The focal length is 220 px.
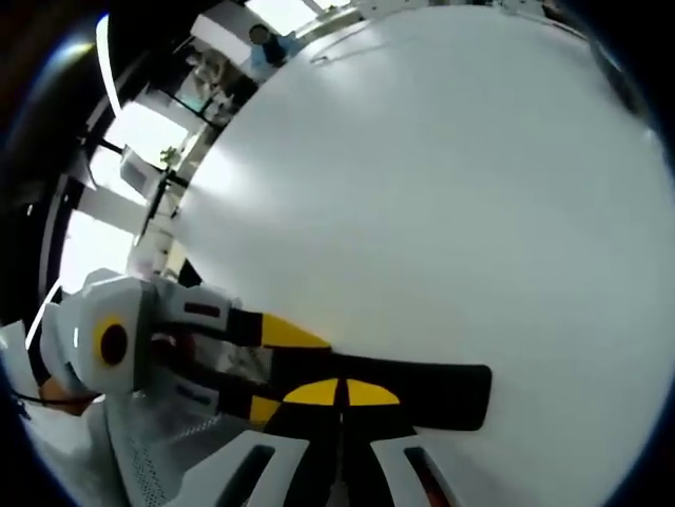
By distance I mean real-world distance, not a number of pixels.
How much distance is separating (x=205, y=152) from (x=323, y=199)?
1.99 meters

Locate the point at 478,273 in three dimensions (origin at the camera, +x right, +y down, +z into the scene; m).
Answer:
(0.084, 0.001, 0.116)

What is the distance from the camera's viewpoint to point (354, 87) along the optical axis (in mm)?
255

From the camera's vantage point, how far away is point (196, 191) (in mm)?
541

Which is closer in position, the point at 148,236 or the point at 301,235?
the point at 301,235

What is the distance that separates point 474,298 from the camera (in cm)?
11.4

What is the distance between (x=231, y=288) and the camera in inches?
9.88

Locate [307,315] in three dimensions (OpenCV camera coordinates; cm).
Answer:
(-2.6, 3.5, 17.7)

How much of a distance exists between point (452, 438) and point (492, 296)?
89mm

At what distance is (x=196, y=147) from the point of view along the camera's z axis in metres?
1.42

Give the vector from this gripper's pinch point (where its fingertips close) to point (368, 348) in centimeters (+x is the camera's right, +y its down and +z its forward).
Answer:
(0.8, -0.5, 1.4)

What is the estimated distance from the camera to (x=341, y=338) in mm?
154

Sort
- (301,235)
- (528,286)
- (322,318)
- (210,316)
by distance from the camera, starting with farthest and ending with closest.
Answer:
(301,235)
(322,318)
(210,316)
(528,286)

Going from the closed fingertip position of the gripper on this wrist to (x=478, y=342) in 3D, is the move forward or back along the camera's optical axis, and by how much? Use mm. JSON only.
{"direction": "back", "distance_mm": 22}

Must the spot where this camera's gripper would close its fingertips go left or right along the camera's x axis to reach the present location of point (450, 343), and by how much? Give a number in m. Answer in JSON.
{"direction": "right", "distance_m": 0.054}

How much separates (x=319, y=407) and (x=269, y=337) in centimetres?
7.0

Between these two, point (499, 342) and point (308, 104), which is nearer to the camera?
point (499, 342)

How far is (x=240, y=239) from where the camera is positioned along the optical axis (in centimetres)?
27.2

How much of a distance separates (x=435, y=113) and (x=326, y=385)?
24.2 cm

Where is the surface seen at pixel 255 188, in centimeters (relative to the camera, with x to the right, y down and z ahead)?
(-12.3, -12.3, 29.7)

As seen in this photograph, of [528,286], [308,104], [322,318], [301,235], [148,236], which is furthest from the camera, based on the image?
[148,236]

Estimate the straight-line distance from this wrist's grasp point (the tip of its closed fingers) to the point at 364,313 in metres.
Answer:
0.04

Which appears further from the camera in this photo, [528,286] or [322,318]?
[322,318]

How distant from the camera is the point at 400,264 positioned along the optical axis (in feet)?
0.48

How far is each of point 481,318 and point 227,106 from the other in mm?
2337

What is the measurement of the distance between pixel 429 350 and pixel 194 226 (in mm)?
513

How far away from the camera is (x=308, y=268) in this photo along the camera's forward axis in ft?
0.62
